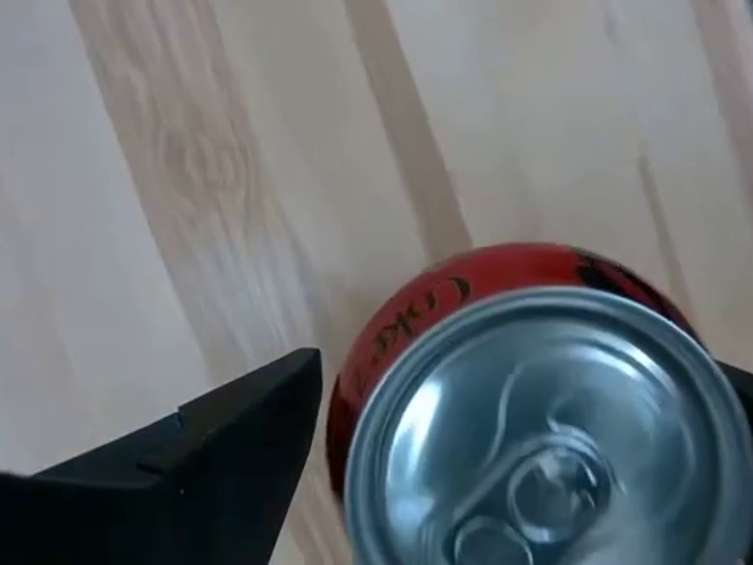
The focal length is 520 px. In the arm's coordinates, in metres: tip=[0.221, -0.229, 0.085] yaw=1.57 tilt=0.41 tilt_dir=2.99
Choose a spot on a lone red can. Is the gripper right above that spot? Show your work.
Lone red can: pixel (545, 414)
Going straight down, the gripper lands at: (493, 374)
Error right in the picture ≈ 0.002 m
Error up in the picture ≈ -0.001 m
Picture right, in the arm's axes = (cos(yaw), sin(yaw)) = (cos(1.57), sin(1.57)) = (0.001, 1.000)
Picture up, in the arm's axes = (-sin(yaw), cos(yaw)) = (-1.000, 0.001)
Move = error right × picture right + error up × picture up = 0.002 × (0.001, 1.000) + (-0.001) × (-1.000, 0.001) = (0.001, 0.002) m
Goal = tip + move = (0.221, -0.229) + (0.001, 0.002) = (0.222, -0.227) m
Length of the move = √(0.001² + 0.002²) = 0.002 m
Lined up (within 0.02 m)? 0.002 < 0.02, so yes
